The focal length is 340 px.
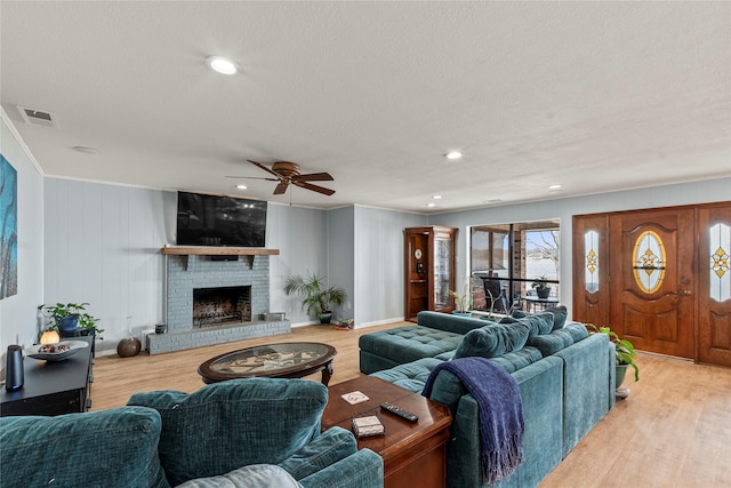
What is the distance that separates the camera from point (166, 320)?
5.04 m

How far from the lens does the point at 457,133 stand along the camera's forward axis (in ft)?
8.84

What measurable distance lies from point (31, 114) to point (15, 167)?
0.73 metres

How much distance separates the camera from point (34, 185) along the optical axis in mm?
3693

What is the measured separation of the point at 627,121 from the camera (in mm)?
2436

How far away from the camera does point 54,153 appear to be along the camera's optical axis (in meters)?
3.29

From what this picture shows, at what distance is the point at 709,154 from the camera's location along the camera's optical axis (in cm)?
323

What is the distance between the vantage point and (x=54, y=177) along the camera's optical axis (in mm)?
4266

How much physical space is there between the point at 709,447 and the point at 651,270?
2.89 m

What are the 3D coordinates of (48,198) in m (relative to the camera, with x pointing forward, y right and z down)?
(4.24, -4.01, -0.58)

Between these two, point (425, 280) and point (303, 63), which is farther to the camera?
point (425, 280)

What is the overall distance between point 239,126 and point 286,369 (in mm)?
1941

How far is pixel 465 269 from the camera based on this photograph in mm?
7133

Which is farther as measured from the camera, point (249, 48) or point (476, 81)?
point (476, 81)

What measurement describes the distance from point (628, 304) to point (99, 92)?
6.36 metres

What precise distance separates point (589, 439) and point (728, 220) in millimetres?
3636

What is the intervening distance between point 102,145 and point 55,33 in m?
1.84

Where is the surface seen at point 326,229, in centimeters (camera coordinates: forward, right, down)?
(705, -83, -31)

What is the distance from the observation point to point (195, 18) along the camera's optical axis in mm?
1400

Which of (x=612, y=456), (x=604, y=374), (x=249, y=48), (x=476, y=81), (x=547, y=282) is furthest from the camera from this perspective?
(x=547, y=282)

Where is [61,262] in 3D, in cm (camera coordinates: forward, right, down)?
(430, -391, 23)

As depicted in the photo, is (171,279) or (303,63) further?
(171,279)

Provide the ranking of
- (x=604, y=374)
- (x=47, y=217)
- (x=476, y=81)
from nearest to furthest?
1. (x=476, y=81)
2. (x=604, y=374)
3. (x=47, y=217)
